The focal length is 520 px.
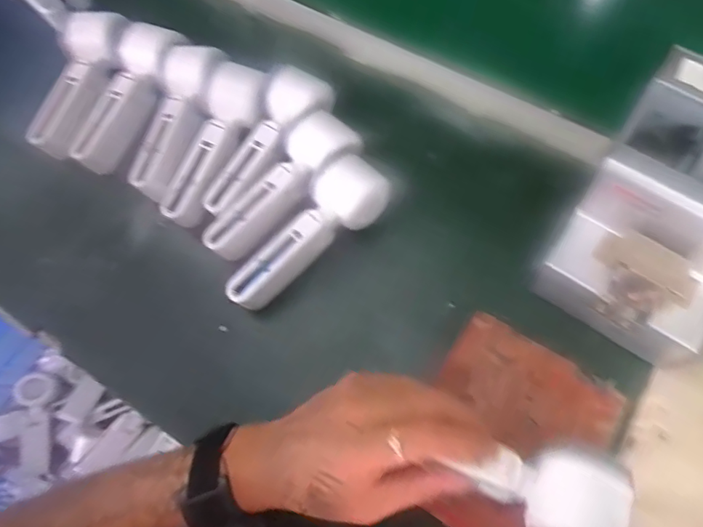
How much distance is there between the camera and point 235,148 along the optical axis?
49.5 cm

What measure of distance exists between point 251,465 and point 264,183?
23.7 cm

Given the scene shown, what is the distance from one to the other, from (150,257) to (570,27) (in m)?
1.20

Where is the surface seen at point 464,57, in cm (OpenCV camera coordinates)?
(28.0, -51.4, 122.7)

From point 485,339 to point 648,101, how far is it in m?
0.21

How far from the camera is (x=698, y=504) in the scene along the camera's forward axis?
0.37m

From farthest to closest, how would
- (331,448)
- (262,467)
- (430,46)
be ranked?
(430,46) → (262,467) → (331,448)

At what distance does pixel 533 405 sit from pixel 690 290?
0.457ft

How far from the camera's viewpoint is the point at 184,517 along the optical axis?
371mm

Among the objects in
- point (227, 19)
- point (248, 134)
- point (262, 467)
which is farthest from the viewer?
point (227, 19)

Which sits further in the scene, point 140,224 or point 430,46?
point 430,46

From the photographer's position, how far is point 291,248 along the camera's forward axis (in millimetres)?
454

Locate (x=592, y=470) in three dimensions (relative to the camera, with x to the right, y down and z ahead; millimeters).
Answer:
(145, 123, 303)

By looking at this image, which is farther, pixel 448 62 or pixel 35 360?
pixel 448 62

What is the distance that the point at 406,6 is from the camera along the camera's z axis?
43.77 inches

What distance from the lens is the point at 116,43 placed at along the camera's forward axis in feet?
1.78

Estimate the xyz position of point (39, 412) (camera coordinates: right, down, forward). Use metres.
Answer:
(-0.495, 0.235, 0.930)

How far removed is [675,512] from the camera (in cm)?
37.1

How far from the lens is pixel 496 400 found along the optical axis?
1.259 ft

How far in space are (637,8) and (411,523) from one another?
1383 mm

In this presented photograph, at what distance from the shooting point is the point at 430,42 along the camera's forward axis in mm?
1181

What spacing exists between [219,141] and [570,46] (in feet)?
3.71

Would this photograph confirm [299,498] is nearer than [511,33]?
Yes
